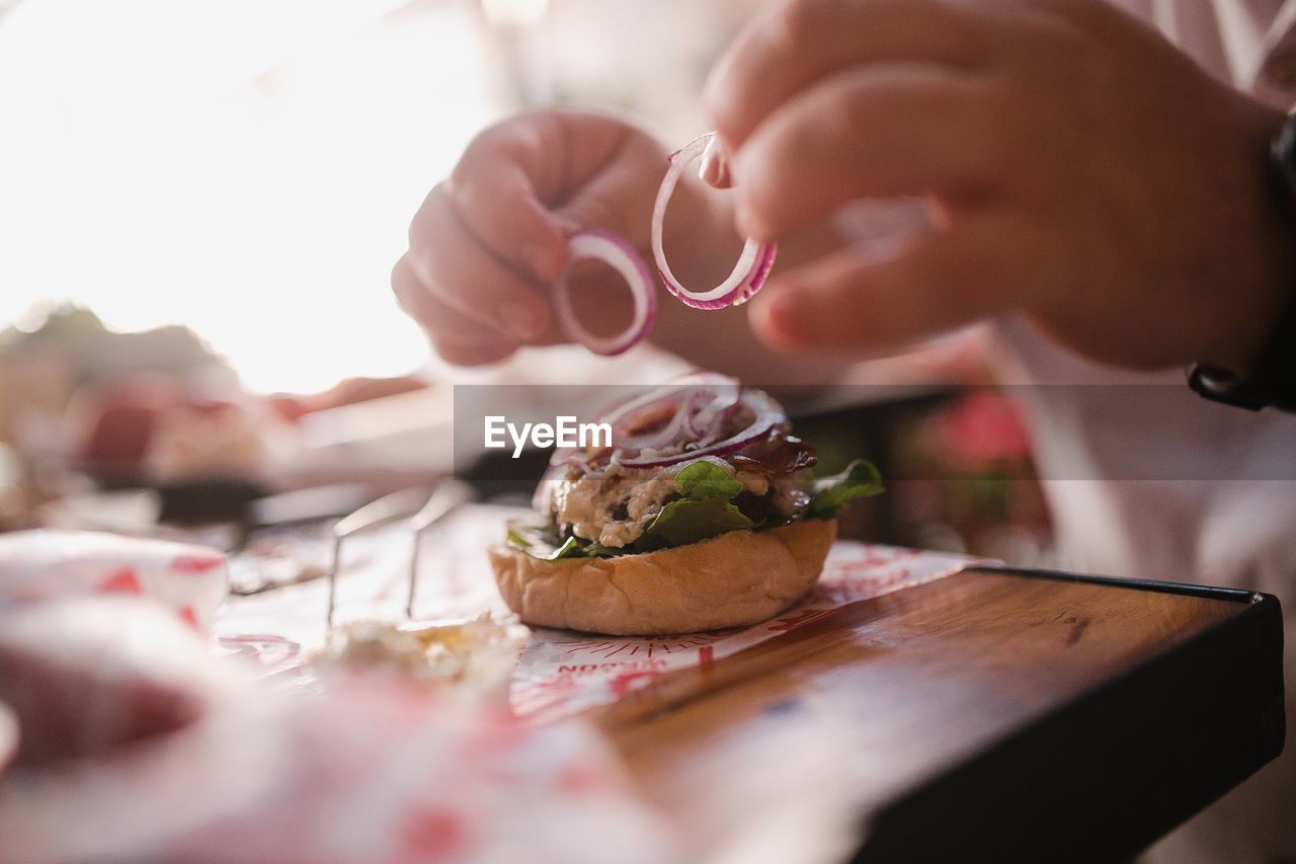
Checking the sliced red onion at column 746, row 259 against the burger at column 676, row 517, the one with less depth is the sliced red onion.
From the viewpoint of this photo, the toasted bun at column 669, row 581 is 33.1 centimeters away.
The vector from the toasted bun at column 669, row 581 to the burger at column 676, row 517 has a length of 2.0 centimeters.
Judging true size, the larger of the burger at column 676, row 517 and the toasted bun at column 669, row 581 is the burger.
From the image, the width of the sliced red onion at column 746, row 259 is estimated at 4.5 centimeters.
